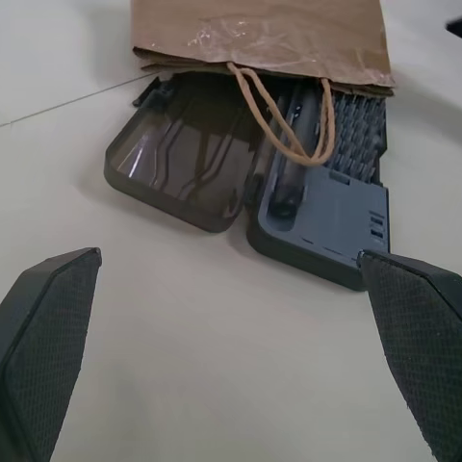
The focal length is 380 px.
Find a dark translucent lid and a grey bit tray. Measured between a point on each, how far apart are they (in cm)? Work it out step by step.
Dark translucent lid: pixel (177, 153), depth: about 23.0 cm
Grey bit tray: pixel (329, 212), depth: about 21.8 cm
Offset across the image: about 9.5 cm
Depth offset = 23.0 - 21.8 = 1.2 cm
Total distance = sqrt(offset across the image^2 + depth offset^2) = sqrt(9.5^2 + 1.2^2) = 9.6 cm
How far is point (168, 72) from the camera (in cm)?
29.1
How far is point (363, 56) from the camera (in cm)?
29.8
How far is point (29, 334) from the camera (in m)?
0.062
